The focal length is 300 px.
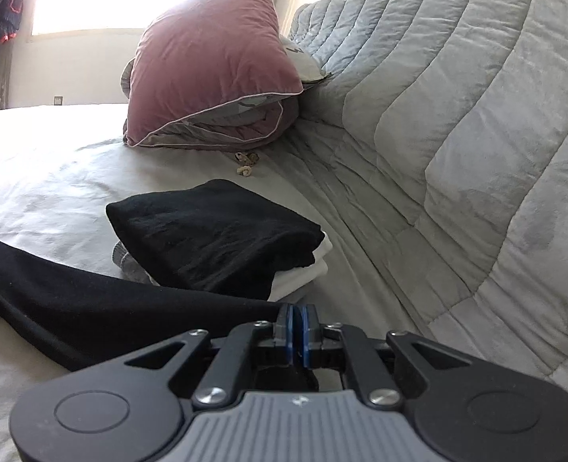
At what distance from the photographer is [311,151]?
701mm

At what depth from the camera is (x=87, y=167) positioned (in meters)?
0.534

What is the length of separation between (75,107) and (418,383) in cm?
150.3

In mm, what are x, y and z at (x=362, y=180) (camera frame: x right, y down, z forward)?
(140, -92, 516)

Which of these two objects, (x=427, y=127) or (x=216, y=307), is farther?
(x=427, y=127)

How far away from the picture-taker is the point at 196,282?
0.200 meters

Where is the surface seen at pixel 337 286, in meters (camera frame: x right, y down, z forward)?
(0.068, 0.070, 0.365)

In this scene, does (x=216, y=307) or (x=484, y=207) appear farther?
(x=484, y=207)

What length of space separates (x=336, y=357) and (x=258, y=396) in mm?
39

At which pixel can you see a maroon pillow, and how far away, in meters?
(209, 67), 0.489 meters

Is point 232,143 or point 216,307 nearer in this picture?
point 216,307

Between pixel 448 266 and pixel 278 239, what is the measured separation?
22.8 centimetres

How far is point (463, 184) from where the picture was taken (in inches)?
11.58

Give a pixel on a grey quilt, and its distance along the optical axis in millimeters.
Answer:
[475,134], 292 millimeters

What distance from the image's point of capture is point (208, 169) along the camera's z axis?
2.064ft

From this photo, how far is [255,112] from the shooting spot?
0.732m

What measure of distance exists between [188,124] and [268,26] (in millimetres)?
329

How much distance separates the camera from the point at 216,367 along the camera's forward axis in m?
0.068

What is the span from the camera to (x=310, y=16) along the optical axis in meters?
0.996
